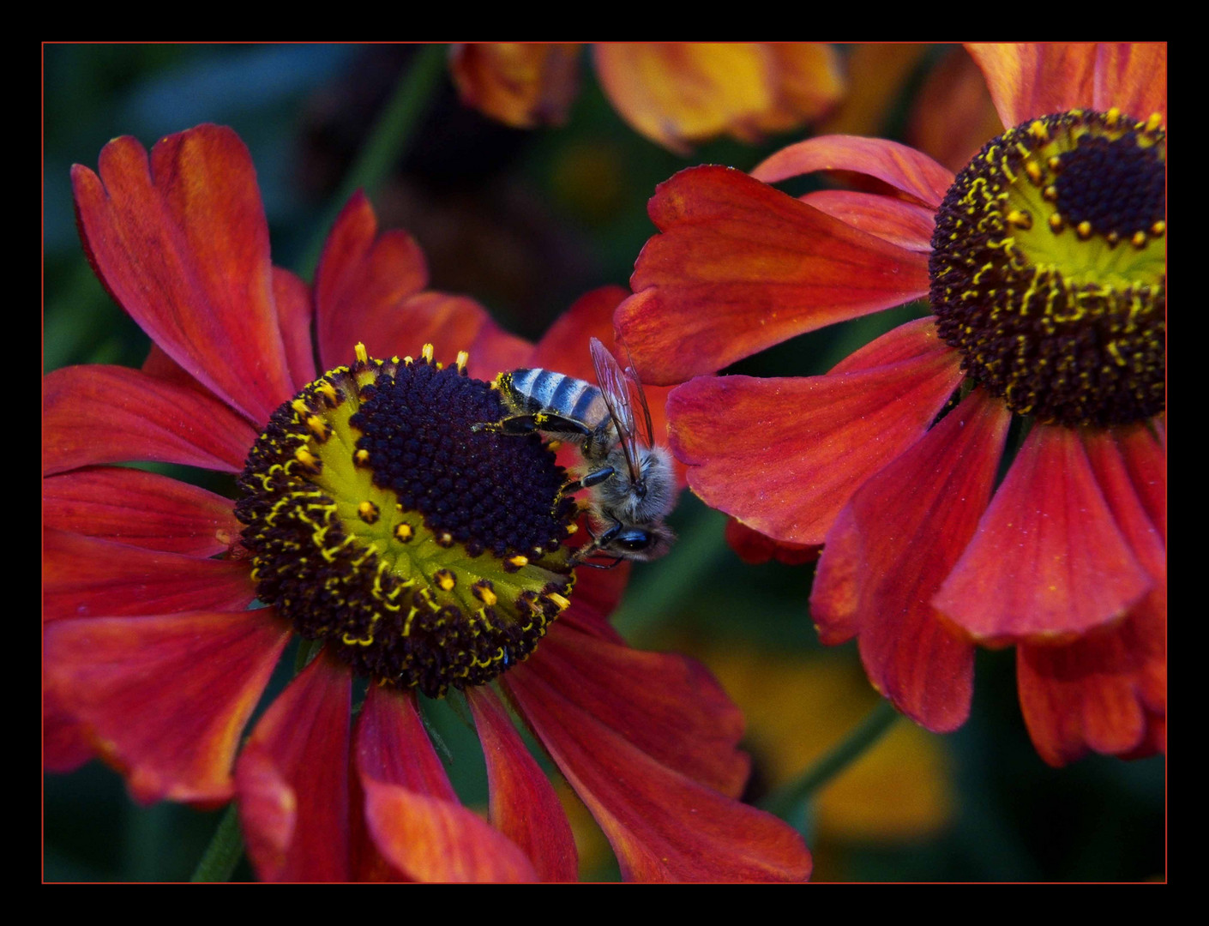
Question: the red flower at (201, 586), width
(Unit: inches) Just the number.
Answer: 2.0

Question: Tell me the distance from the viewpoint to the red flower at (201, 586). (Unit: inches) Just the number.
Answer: 4.2

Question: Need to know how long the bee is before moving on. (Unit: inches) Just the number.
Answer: 0.5

